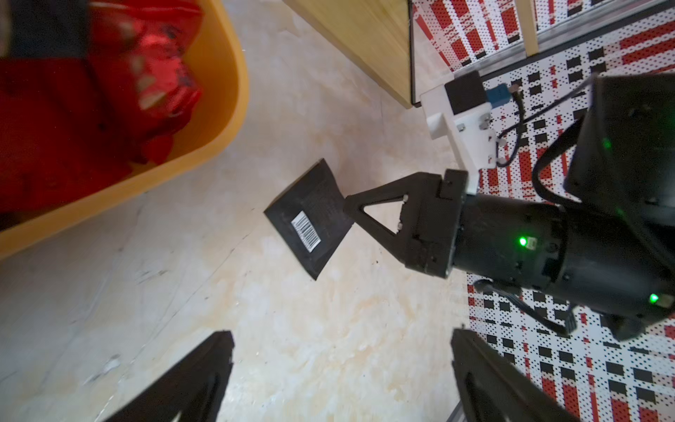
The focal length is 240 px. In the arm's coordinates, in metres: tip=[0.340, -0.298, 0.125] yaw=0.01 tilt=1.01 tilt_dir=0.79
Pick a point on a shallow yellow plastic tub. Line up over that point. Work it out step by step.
Shallow yellow plastic tub: pixel (214, 57)
Going straight down, the gripper lands at: (224, 303)
Gap right in the picture ≈ -0.039 m
Gap up in the picture ≈ 0.126 m
Picture right, in the arm's axes = (cos(yaw), sin(yaw)) = (cos(0.01), sin(0.01)) = (1.000, 0.010)
Picture up, in the arm's axes = (-sin(yaw), cos(yaw)) = (-0.010, 1.000)
Move = gap right · picture right + gap up · picture up = -0.039 · (1.000, 0.010) + 0.126 · (-0.010, 1.000) = (-0.040, 0.126) m
Target = tip + move = (0.340, -0.298) + (-0.040, 0.126) = (0.300, -0.172) m
Length of the move = √((-0.040)² + 0.126²) = 0.132 m
Already lined up (within 0.02 m)? 0.132 ≥ 0.02, so no
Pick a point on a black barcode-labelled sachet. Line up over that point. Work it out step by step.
Black barcode-labelled sachet: pixel (301, 223)
Going straight down, the gripper lands at: (224, 303)
Gap right in the picture ≈ 0.064 m
Gap up in the picture ≈ 0.058 m
Picture right, in the arm's axes = (cos(yaw), sin(yaw)) = (cos(0.01), sin(0.01)) = (1.000, 0.010)
Picture up, in the arm's axes = (-sin(yaw), cos(yaw)) = (-0.010, 1.000)
Move = gap right · picture right + gap up · picture up = 0.064 · (1.000, 0.010) + 0.058 · (-0.010, 1.000) = (0.063, 0.059) m
Target = tip + move = (0.340, -0.298) + (0.063, 0.059) = (0.403, -0.239) m
Length of the move = √(0.063² + 0.059²) = 0.086 m
Already lined up (within 0.02 m)? 0.086 ≥ 0.02, so no
